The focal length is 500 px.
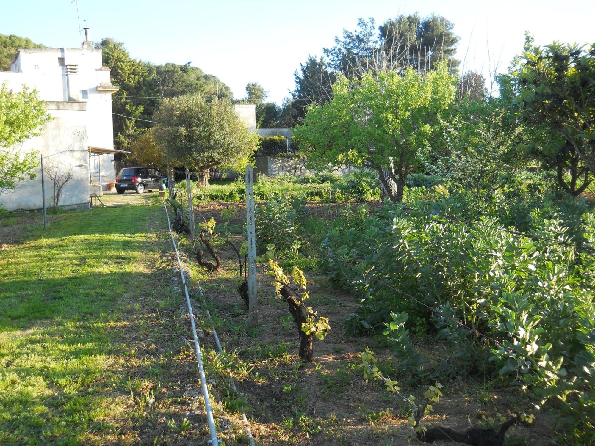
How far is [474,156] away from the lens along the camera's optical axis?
8.75 m

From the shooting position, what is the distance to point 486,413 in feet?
11.8

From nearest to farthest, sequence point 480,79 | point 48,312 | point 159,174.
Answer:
point 48,312
point 480,79
point 159,174

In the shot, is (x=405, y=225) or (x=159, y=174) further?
(x=159, y=174)

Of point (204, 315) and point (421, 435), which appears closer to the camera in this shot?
point (421, 435)

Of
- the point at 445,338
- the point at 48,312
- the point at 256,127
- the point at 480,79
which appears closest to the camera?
the point at 445,338

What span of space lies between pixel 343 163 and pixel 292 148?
23872 mm

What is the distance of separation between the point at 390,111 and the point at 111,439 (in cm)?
1131

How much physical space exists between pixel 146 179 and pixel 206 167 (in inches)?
188

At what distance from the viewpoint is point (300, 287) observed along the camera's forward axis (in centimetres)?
534

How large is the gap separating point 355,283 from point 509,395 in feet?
6.93

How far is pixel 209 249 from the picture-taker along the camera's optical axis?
29.3 feet

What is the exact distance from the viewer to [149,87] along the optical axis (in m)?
47.3

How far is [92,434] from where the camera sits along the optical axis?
341 cm

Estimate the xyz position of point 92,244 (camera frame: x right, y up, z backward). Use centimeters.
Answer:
(-449, -47, -1090)

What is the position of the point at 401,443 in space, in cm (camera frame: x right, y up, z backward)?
(70, -147, -332)

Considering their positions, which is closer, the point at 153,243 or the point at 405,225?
the point at 405,225

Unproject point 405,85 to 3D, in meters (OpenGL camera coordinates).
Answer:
(2.84, 3.61, -13.02)

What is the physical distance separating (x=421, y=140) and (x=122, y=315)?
9.29 m

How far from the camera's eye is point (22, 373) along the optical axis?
4.31 meters

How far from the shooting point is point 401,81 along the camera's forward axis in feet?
43.2

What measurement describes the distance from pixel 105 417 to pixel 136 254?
649 cm

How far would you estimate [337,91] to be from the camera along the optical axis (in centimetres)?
1492
